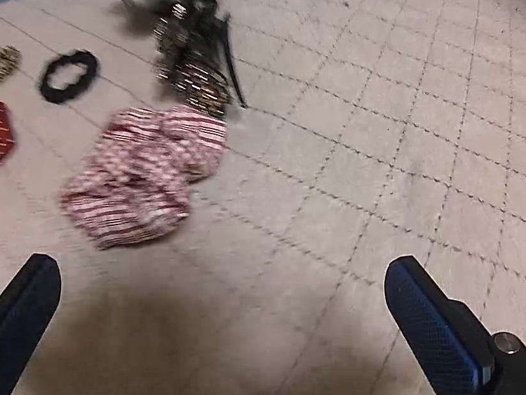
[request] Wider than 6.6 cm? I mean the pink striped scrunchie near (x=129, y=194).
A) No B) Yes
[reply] B
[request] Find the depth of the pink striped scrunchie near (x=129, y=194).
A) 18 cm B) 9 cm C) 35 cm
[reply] A
